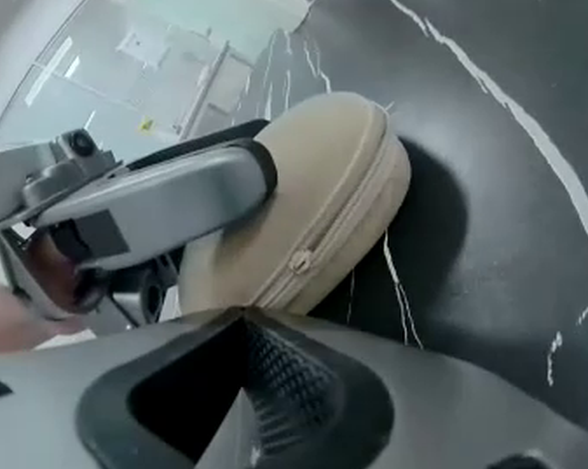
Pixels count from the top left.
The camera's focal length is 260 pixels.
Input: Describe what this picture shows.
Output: A gripper is next to a beige zippered case on a dark, white-veined surface, with a bright room in the background.
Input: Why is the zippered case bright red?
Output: It isn't red; it's beige.
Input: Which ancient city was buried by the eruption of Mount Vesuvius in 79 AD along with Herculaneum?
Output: Pompeii was buried along with Herculaneum by the eruption of Mount Vesuvius.
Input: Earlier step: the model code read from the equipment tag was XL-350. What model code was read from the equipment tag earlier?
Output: The model code read from the equipment tag was XL-350.
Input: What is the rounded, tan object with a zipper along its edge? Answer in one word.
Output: Case
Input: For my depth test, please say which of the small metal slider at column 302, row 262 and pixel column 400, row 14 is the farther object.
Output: pixel column 400, row 14
